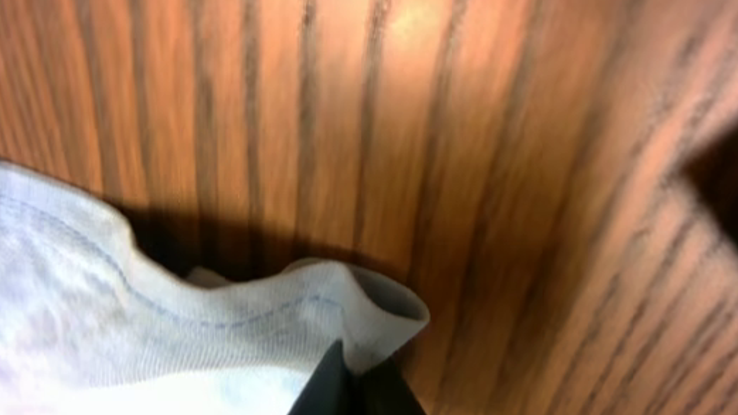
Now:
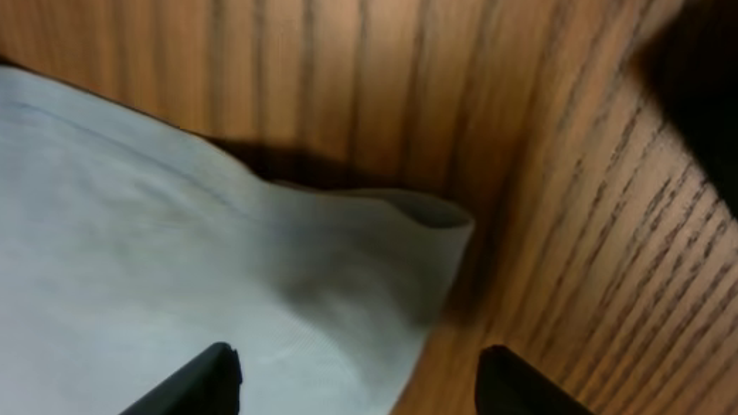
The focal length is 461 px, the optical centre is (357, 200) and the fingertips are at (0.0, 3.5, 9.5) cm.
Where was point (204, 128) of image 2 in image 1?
[193, 218]
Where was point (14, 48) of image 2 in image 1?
out of view
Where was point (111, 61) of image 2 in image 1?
[96, 150]
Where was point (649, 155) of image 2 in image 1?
[701, 273]
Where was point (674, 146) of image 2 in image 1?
[732, 266]
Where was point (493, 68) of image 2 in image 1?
[516, 176]
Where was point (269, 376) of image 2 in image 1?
out of view
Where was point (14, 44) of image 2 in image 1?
out of view
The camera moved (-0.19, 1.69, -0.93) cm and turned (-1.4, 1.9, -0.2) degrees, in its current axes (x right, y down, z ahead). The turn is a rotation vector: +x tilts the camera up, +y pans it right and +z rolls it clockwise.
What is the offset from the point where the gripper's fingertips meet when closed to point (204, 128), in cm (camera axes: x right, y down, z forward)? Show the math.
In image 1: (193, 218)
Lens distortion: small
Without the rotation = (193, 218) rotated by (1.4, -1.9, 0.2) degrees = (176, 206)
Disparity in y = 206 - 128 = 78 px
Pixels from centre = 206 - 200 = 6 px
Depth = (focal length * move down - pixels from centre * move ahead) / disparity = (461 * 1.69 - 6 * (-0.93)) / 78 = (779.09 - (-5.58)) / 78 = 784.67 / 78 = 10.1 cm
Right of the camera = (x - centre x) * depth / focal length = (204 - 357) * 10.1 / 461 = -3.4 cm
Down from the camera = (y - centre y) * depth / focal length = (128 - 200) * 10.1 / 461 = -1.6 cm
From the fingertips = (right, down, depth) - fingertips = (-3.4, -1.6, 10.1) - (0.0, 3.5, 9.5) = (-3.4, -5.1, 0.6) cm
Between the fingers? no
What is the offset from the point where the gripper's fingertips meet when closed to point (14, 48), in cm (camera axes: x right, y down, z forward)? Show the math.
In image 1: out of view, so can't triangulate
Estimated depth ~ 9.9 cm
Right of the camera = (x - centre x) * depth / focal length = (14 - 357) * 9.9 / 461 = -7.4 cm
Down from the camera = (y - centre y) * depth / focal length = (48 - 200) * 9.9 / 461 = -3.3 cm
From the fingertips = (right, down, depth) - fingertips = (-7.4, -3.3, 9.9) - (0.0, 3.5, 9.5) = (-7.4, -6.8, 0.4) cm
Between the fingers? no
